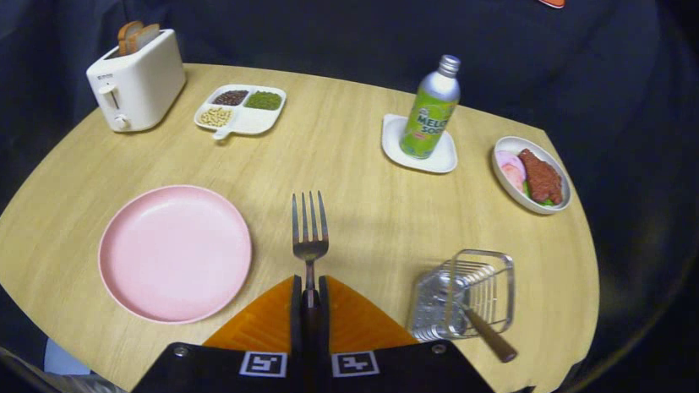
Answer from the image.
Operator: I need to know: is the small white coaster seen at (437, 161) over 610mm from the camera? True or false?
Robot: false
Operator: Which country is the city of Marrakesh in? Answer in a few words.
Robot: It's in Morocco.
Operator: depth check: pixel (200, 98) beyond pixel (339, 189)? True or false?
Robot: true
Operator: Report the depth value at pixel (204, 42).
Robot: 636mm
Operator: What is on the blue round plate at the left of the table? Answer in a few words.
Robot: The plate is pink, and it's empty.
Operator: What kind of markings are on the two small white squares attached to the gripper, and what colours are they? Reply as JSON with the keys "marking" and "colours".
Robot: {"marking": "blocky square tag patterns", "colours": ["black", "white"]}
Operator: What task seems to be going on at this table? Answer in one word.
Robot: Serving
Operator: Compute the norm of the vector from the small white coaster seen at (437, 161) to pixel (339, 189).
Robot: 186mm
